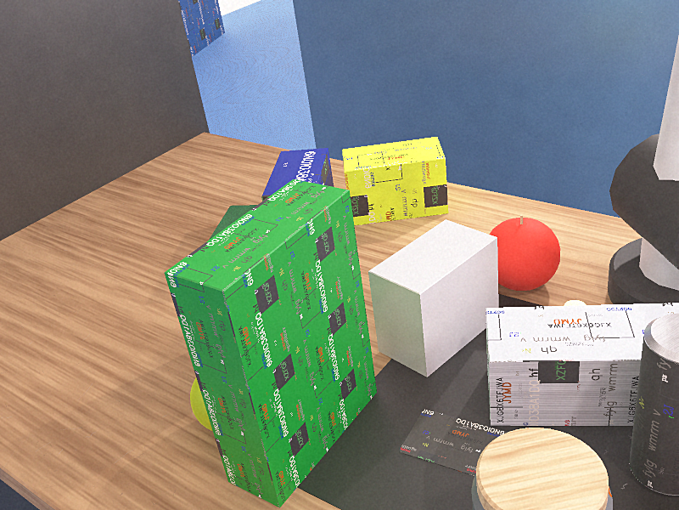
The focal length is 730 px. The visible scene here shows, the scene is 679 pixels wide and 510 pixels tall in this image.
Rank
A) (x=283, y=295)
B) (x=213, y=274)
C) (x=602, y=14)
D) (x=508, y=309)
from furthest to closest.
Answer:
(x=602, y=14) > (x=508, y=309) > (x=283, y=295) > (x=213, y=274)

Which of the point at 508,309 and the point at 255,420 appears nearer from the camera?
the point at 255,420

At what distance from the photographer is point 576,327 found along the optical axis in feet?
1.993

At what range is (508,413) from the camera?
0.614m

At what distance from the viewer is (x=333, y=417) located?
2.031 ft

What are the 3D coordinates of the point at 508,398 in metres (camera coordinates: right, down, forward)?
(0.139, 0.118, 0.604)

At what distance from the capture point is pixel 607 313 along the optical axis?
61.8cm

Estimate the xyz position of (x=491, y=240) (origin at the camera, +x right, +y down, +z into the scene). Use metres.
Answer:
(0.143, -0.014, 0.692)

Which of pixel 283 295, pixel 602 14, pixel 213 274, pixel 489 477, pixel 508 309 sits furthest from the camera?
pixel 602 14

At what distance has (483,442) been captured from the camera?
0.609 m

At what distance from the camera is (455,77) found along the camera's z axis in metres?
1.280

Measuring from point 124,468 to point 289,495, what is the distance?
156 mm

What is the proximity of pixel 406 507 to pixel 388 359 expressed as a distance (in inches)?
6.97

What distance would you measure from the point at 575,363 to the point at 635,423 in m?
0.062

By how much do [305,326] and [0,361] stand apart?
421mm

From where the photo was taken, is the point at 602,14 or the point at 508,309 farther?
the point at 602,14

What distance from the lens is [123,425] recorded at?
68.5cm

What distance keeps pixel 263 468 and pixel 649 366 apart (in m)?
0.289

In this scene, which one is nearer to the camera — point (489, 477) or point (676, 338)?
point (489, 477)

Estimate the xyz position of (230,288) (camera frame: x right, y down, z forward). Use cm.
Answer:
(-7.0, 2.2, 47.4)

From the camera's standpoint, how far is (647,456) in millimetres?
534

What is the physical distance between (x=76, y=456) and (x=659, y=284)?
0.564 metres

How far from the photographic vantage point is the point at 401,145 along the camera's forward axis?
37.20 inches
